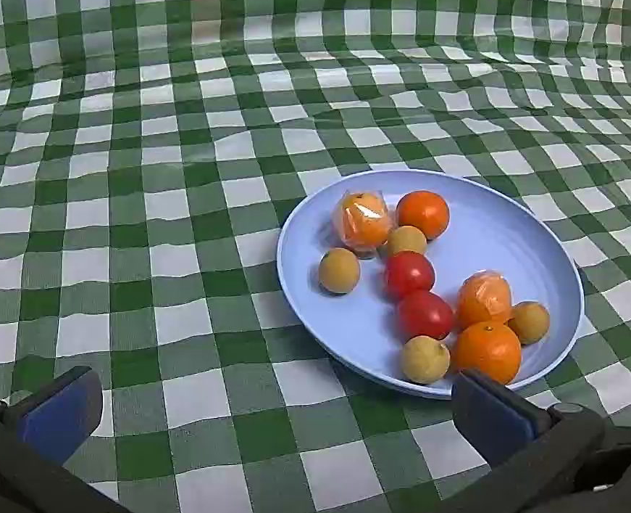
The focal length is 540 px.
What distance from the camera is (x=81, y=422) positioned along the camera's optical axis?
0.380 ft

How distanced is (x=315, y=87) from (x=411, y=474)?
0.413 meters

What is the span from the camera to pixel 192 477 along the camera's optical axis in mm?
240

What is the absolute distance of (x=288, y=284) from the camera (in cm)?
31.5

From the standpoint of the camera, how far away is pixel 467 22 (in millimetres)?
657

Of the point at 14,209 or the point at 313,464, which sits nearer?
the point at 313,464

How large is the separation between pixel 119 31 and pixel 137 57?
0.123 feet

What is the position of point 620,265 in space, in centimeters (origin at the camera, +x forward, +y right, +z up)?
(38.4, 24.6, -0.8)

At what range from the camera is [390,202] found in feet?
1.315

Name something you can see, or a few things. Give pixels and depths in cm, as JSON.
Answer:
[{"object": "blue plate", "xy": [549, 259], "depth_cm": 35.9}, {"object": "checked cloth", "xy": [151, 230], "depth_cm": 37.8}]

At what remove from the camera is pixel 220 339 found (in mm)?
307

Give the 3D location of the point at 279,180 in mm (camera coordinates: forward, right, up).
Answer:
(426, -29, 61)

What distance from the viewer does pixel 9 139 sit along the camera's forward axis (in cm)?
44.0

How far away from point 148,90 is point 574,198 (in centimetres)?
43.1

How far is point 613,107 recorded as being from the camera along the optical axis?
608 millimetres

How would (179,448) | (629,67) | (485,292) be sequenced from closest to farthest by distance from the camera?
(179,448) < (485,292) < (629,67)

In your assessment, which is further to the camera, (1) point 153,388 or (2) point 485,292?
(2) point 485,292

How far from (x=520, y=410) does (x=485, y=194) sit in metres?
0.320
